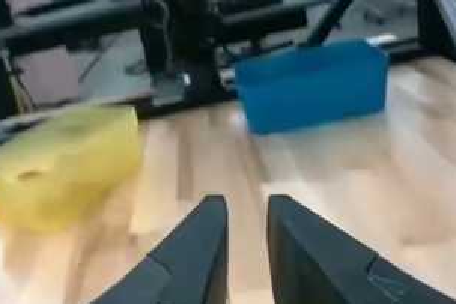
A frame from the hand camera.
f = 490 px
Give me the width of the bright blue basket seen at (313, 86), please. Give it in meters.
0.177 meters
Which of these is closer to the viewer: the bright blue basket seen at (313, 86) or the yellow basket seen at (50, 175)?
The yellow basket
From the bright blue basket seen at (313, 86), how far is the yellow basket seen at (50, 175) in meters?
0.317 meters
